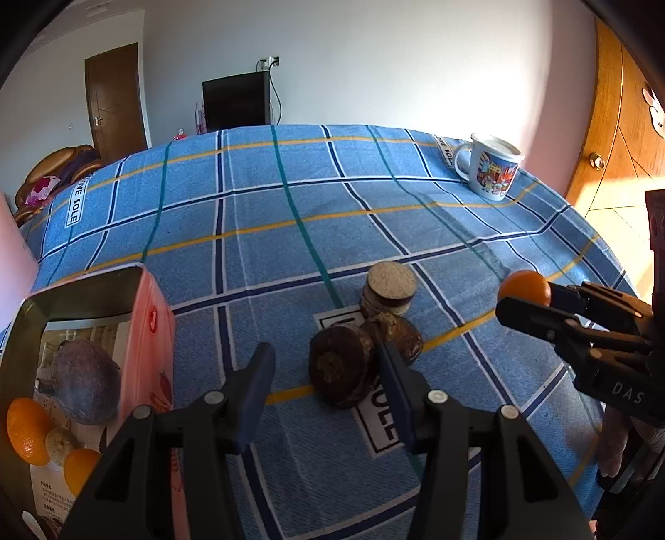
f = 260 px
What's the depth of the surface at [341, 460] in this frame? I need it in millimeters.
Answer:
The surface at [341, 460] sits about 102 millimeters away.
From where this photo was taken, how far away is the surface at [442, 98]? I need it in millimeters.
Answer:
Looks like 815 millimeters.
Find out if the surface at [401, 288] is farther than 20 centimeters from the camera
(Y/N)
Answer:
N
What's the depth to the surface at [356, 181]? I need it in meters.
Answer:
The camera is 0.313 meters from the surface at [356, 181].
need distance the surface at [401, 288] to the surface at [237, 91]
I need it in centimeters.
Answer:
The distance is about 174.1 centimeters.
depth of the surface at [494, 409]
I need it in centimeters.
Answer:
It's about 11.9 centimeters away.
